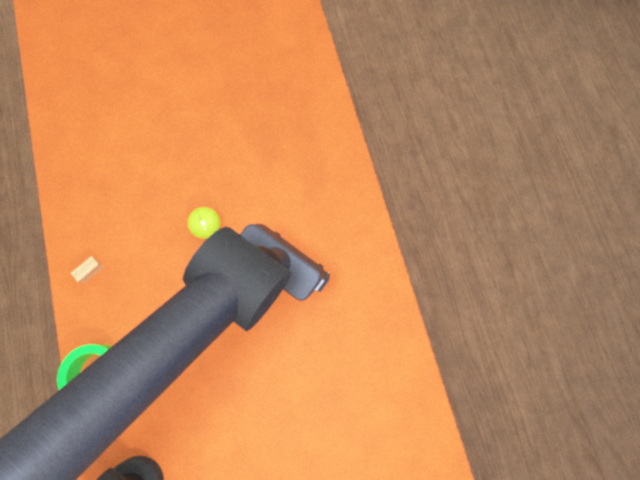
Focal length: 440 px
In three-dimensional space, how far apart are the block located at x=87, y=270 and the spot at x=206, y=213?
251 millimeters
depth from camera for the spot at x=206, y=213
832 millimeters
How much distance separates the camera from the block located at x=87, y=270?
831 millimeters
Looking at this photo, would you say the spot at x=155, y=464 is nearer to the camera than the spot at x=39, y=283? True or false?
True
